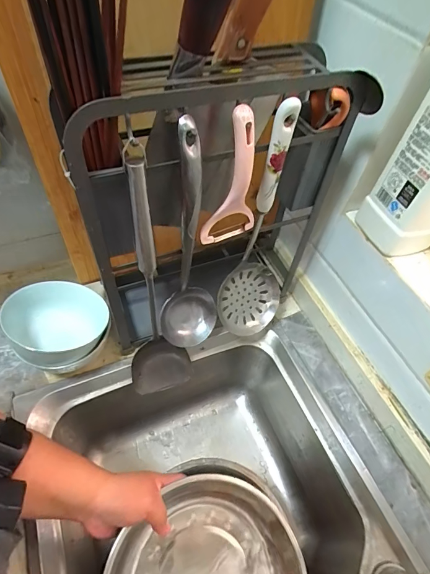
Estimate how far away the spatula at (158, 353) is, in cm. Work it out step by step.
Opposite edges: (142, 157), (147, 394)
Real size ≈ 29.2 cm
Size in pixels = √((147 - 142)² + (394 - 157)²) = 237 px
Focal length ≈ 350 px
Distance from the camera = focal length × real size / size in pixels = 350 × 29.2 / 237 = 43.1 cm
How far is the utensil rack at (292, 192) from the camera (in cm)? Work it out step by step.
Opposite edges: (72, 186), (383, 91)
Real size ≈ 43.7 cm
Size in pixels = √((383 - 72)² + (186 - 91)²) = 325 px
Distance from the camera = focal length × real size / size in pixels = 350 × 43.7 / 325 = 47.1 cm
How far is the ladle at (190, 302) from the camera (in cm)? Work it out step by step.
Opposite edges: (189, 114), (189, 347)
Real size ≈ 28.1 cm
Size in pixels = 347 - 114 = 233 px
Distance from the camera = focal length × real size / size in pixels = 350 × 28.1 / 233 = 42.2 cm
